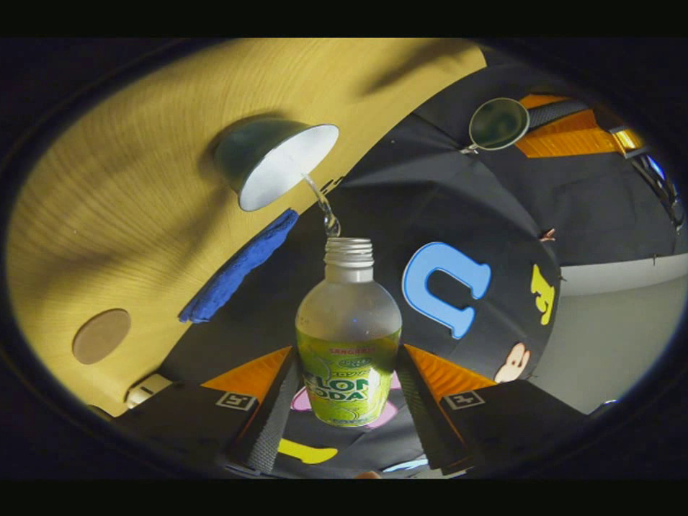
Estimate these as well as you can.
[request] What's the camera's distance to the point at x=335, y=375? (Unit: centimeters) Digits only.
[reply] 11
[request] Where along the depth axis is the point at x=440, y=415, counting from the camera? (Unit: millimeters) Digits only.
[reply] 59
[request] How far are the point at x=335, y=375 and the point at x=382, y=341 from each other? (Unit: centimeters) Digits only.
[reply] 3
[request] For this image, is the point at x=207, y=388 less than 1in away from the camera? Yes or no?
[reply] no
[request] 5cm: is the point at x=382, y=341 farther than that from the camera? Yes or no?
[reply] yes
